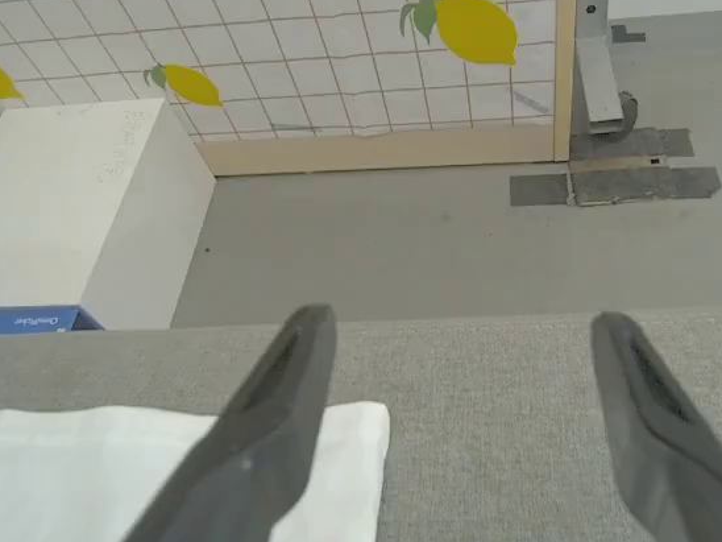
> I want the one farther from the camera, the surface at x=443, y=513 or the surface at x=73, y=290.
surface at x=73, y=290
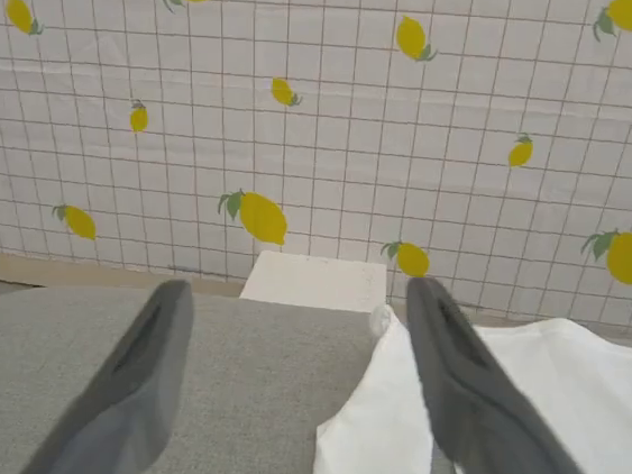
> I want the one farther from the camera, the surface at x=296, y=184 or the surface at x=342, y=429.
surface at x=296, y=184
